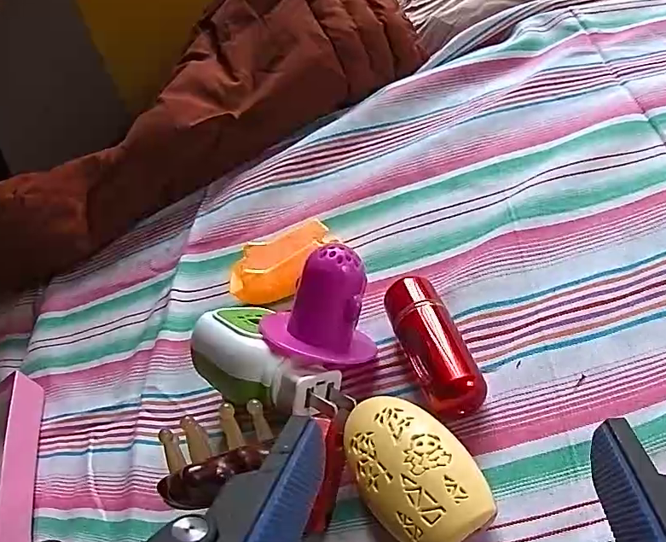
Input: Estimate how far from the lens pixel (261, 529) is. Report lengths in centimetres. No need to be exact.
Output: 8
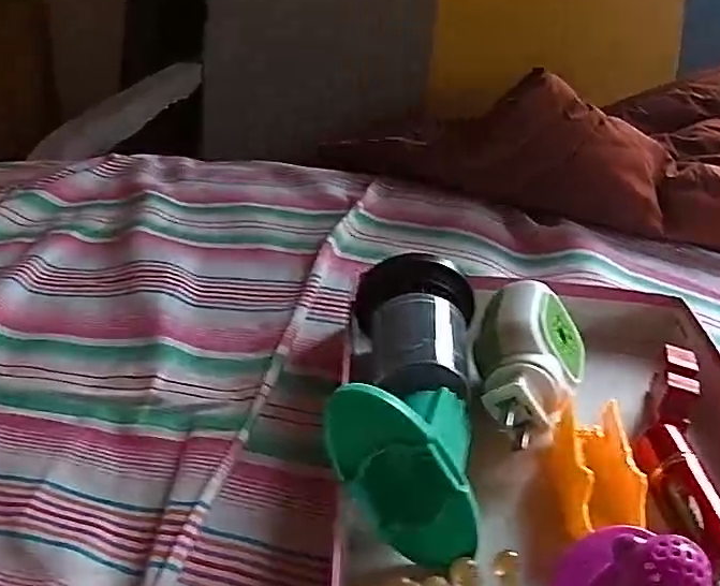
Input: Estimate how far from the lens pixel (394, 242) is. Report lengths in centimetres. No need to be exact.
Output: 45
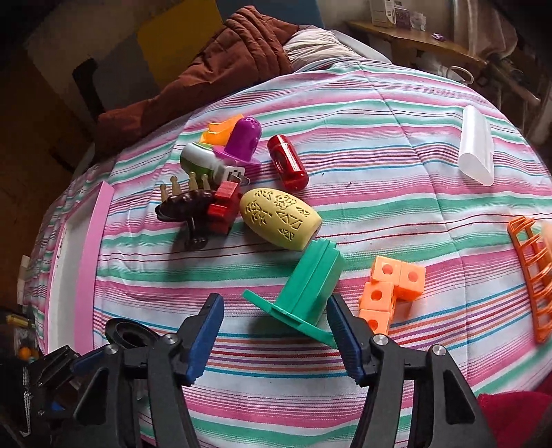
Input: Estimate how far from the lens pixel (283, 224) is. Report lengths in centimetres. No need to be exact.
Output: 16
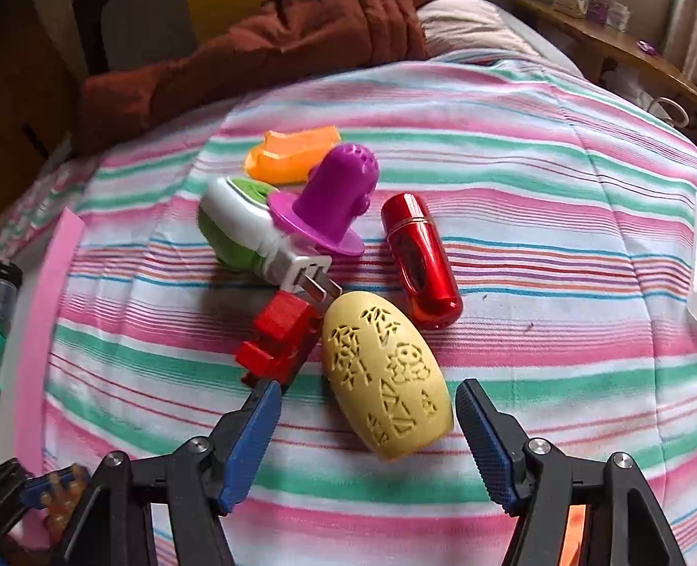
Input: Estimate how far from the lens pixel (478, 285) is. Report lengths in centimetres. No need to be exact.
Output: 15
